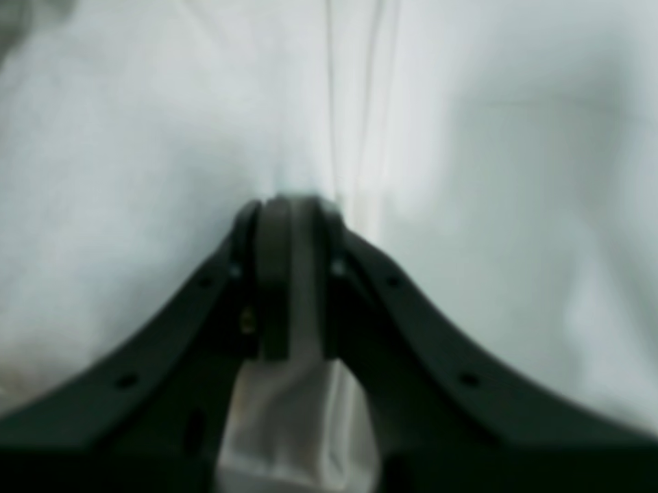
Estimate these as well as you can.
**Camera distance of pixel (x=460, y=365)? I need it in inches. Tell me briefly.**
Estimated at 2.5 inches.

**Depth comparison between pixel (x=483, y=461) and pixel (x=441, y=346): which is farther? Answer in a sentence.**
That would be pixel (x=441, y=346).

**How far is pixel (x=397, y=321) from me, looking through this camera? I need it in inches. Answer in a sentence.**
The depth is 2.8 inches.

